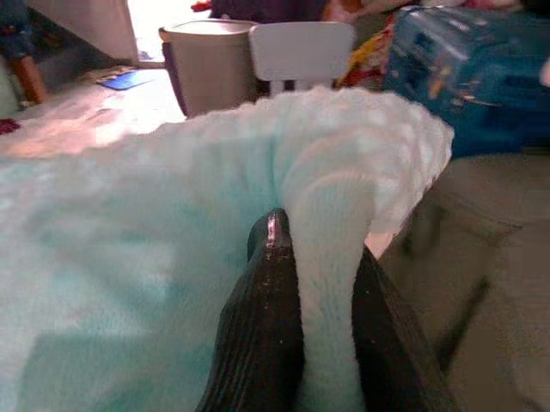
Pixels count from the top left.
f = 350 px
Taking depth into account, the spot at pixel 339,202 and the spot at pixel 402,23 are 115 cm apart.
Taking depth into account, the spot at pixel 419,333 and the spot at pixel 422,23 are 104 cm apart.
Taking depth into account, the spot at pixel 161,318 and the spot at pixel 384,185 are 6 cm apart.
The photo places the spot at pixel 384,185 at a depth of 9 cm.
